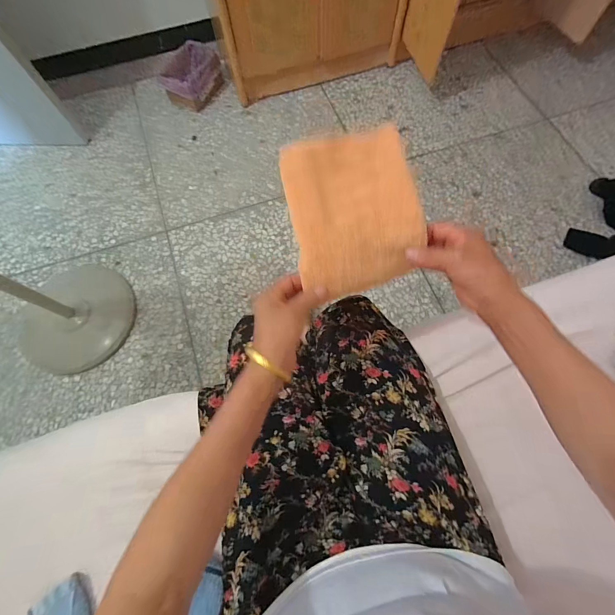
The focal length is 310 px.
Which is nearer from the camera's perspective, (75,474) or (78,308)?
(75,474)

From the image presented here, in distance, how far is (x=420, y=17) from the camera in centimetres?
128.7

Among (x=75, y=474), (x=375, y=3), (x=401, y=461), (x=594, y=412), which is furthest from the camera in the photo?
(x=375, y=3)

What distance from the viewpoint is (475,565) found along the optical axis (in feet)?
1.22

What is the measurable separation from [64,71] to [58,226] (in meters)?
0.65

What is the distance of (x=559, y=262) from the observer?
3.791ft

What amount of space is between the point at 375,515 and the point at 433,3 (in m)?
1.68

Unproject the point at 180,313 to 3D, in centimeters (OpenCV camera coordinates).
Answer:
(-44.4, 2.2, 109.4)

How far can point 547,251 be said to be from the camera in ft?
3.85

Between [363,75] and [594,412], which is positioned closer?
[594,412]

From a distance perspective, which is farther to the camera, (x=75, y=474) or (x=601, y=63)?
(x=601, y=63)

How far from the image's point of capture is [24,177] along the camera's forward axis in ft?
4.36

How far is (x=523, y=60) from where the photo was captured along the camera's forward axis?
1.59m

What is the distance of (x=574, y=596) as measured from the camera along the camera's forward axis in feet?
1.41

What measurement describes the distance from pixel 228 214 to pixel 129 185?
0.46 m

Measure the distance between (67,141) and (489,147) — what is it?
1.86m

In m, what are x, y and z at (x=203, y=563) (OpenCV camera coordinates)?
(-0.090, 0.223, 0.273)

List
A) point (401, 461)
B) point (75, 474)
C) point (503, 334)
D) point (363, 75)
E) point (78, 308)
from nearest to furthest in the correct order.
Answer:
point (503, 334) < point (401, 461) < point (75, 474) < point (78, 308) < point (363, 75)

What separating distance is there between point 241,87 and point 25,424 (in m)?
1.56

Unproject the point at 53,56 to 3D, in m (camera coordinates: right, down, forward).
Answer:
(-1.001, -0.993, 1.238)

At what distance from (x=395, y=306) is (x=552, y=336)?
81.8 centimetres

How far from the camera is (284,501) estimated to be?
419mm

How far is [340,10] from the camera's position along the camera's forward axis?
1.29m
